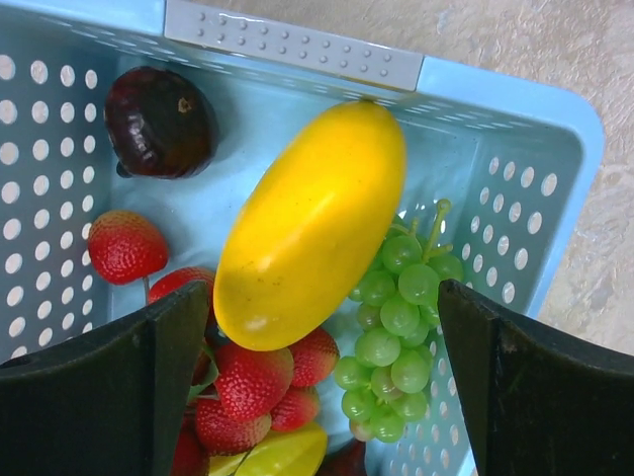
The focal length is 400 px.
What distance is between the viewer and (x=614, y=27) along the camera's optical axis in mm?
188

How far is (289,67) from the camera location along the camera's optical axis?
0.413 feet

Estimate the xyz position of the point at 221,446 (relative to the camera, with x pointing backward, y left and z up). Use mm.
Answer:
(-194, 47, -103)

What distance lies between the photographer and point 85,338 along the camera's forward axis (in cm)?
9.1

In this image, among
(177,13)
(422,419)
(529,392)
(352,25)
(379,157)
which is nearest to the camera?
(529,392)

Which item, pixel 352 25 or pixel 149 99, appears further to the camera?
pixel 352 25

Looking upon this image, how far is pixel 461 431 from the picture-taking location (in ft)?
0.57

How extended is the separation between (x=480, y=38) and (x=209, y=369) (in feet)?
0.66

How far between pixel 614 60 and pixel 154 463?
256 mm

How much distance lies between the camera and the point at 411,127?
20.0 centimetres

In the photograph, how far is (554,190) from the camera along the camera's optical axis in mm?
139

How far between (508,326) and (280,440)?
177mm

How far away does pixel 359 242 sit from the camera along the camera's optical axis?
0.15 m

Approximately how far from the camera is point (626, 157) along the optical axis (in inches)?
8.10

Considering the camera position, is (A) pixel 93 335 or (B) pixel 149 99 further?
(B) pixel 149 99

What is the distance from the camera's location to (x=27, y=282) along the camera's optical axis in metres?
0.17

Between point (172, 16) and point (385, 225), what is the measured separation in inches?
3.95

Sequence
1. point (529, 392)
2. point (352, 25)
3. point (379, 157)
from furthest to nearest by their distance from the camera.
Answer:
point (352, 25) > point (379, 157) > point (529, 392)

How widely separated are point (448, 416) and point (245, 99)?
0.18 metres

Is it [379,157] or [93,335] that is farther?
[379,157]

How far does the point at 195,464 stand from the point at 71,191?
0.468 ft

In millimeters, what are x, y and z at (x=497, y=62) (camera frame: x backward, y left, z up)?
(-194, -89, 87)

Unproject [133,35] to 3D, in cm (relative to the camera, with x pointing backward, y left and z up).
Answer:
(-12.8, 5.8, 6.4)
